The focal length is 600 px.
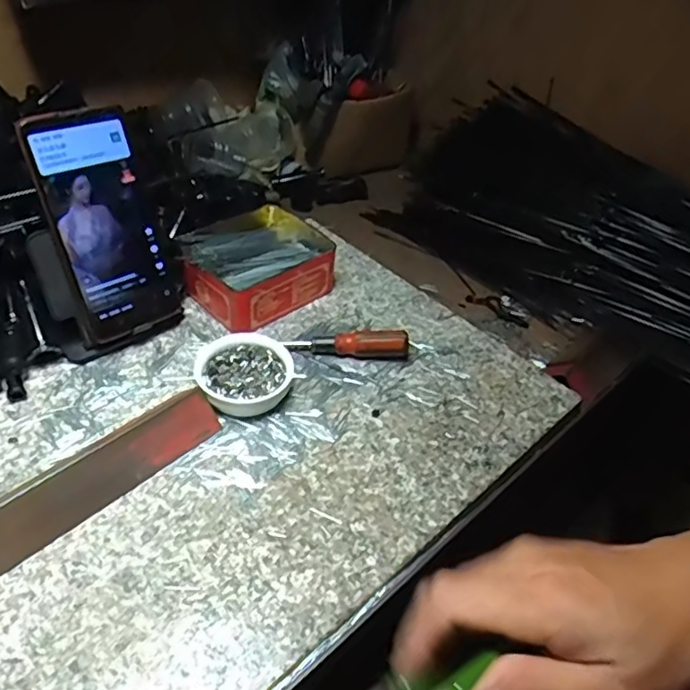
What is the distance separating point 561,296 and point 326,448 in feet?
1.031

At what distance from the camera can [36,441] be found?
42.4 cm

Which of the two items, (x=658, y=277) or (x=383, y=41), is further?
(x=383, y=41)

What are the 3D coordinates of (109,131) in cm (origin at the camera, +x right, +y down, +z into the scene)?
(-17.6, -16.0, 45.0)

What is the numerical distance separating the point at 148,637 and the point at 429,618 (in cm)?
17.5

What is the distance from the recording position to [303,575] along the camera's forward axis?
1.207 feet

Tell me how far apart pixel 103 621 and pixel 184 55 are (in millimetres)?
696

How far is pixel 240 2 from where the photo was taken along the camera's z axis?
73.0cm

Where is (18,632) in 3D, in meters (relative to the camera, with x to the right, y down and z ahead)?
(-0.178, 0.157, 0.328)

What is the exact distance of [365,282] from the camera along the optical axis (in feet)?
1.991

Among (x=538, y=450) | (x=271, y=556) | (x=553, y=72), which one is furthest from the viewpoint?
(x=553, y=72)

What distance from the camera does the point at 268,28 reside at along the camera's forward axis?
0.744 metres

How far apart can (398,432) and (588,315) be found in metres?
0.264

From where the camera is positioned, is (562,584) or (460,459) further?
(460,459)

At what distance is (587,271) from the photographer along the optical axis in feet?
2.080

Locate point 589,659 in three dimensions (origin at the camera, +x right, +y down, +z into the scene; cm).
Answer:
(9.1, 11.7, 22.3)

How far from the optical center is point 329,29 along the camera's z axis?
734mm

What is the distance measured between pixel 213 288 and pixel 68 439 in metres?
0.166

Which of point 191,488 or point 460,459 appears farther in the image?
point 460,459

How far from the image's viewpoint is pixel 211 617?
343mm

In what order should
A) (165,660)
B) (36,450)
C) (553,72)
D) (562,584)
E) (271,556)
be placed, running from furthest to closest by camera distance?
1. (553,72)
2. (36,450)
3. (271,556)
4. (165,660)
5. (562,584)

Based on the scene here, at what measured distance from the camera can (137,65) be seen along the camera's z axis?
0.788 metres

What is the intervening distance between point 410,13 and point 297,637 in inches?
33.73
